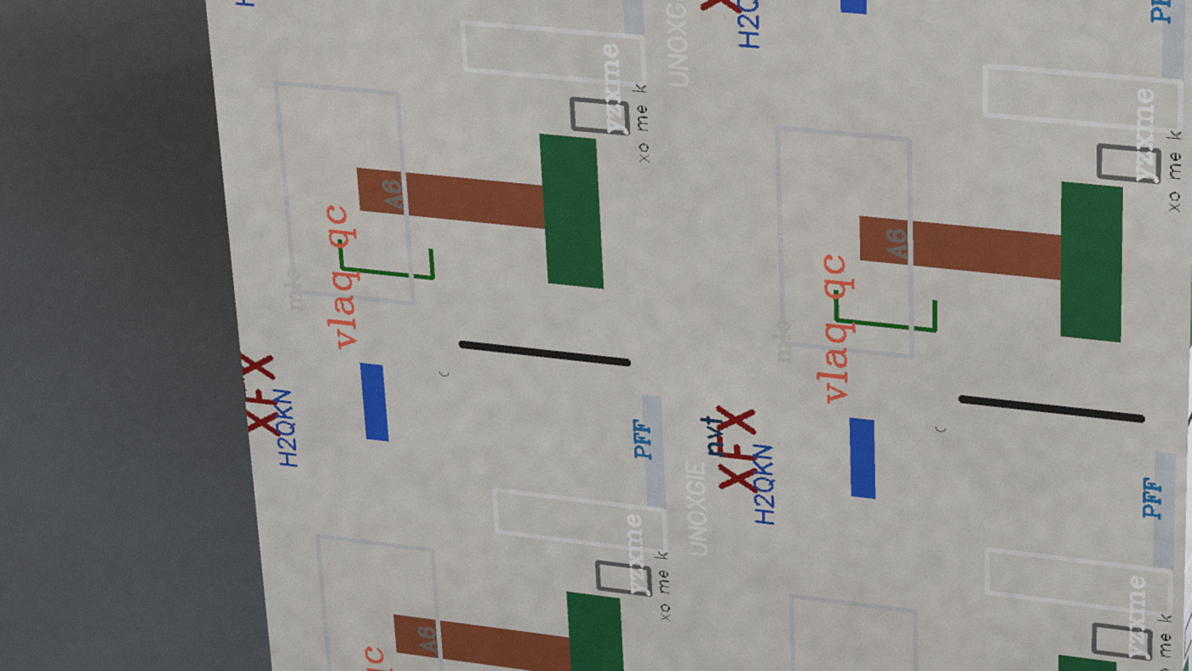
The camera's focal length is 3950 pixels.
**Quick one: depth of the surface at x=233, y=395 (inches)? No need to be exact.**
44 in

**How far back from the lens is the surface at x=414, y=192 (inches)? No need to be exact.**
32 in

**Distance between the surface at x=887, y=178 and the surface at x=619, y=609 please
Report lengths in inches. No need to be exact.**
5 in

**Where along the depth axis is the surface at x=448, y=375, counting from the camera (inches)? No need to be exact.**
32 in

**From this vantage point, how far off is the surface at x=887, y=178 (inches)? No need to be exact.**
30 in

